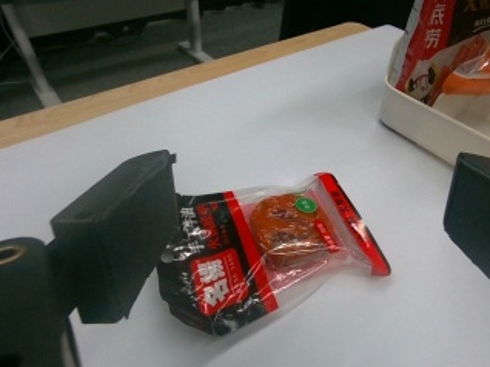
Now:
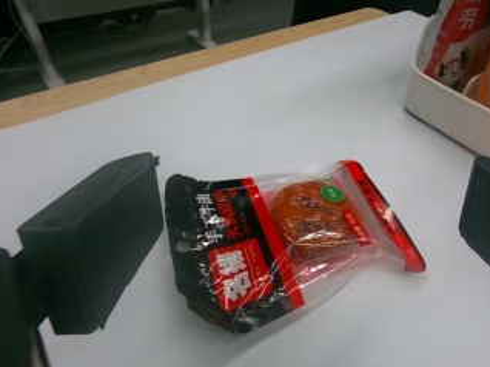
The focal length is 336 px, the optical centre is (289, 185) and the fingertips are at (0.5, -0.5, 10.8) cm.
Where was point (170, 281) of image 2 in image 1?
[154, 289]
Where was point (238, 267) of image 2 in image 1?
[217, 275]
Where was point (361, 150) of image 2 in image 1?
[337, 162]
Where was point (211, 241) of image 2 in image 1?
[193, 251]
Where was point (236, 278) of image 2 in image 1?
[215, 285]
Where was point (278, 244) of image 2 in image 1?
[254, 253]
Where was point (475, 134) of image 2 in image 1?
[447, 145]
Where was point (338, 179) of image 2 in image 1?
[312, 191]
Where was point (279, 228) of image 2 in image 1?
[256, 239]
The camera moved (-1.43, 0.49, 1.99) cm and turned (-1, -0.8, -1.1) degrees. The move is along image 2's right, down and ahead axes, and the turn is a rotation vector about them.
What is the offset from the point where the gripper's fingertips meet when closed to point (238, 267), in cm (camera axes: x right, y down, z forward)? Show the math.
Same point in image 1: (217, 275)
Lens distortion: small
Corrected for the turn = (217, 275) rotated by (1, 0.8, 1.1) degrees = (221, 267)
Parallax in x = 221 - 238 = -17 px
Pixels from centre = 221 - 289 = -68 px
Depth = (focal length * move right - pixels from centre * move ahead) / parallax = (336 * (-1.43) - (-68) * 1.99) / (-17) = (-480.48 - (-135.32)) / (-17) = -345.16 / (-17) = 20.3 cm
Right of the camera = (x - centre x) * depth / focal length = (238 - 289) * 20.3 / 336 = -3.1 cm
Down from the camera = (y - centre y) * depth / focal length = (267 - 185) * 20.3 / 336 = 5.0 cm
Offset = (right, down, depth) - fingertips = (-3.1, 5.0, 20.3) - (0.5, -0.5, 10.8) = (-3.6, 5.5, 9.5) cm
Would closing now pinch that exact spot? no
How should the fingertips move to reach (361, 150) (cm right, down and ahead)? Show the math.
Same point in image 1: (337, 162)
Lens distortion: small
Corrected for the turn = (337, 162) rotated by (1, 0.8, 1.1) degrees = (342, 157)
Parallax in x = 342 - 361 = -19 px
Pixels from centre = 342 - 289 = 53 px
Depth = (focal length * move right - pixels from centre * move ahead) / parallax = (336 * (-1.43) - 53 * 1.99) / (-19) = (-480.48 - 105.47) / (-19) = -585.95 / (-19) = 30.8 cm
Right of the camera = (x - centre x) * depth / focal length = (361 - 289) * 30.8 / 336 = 6.6 cm
Down from the camera = (y - centre y) * depth / focal length = (150 - 185) * 30.8 / 336 = -3.2 cm
Offset = (right, down, depth) - fingertips = (6.6, -3.2, 30.8) - (0.5, -0.5, 10.8) = (6.1, -2.7, 20.0) cm
Would closing now pinch that exact spot? no
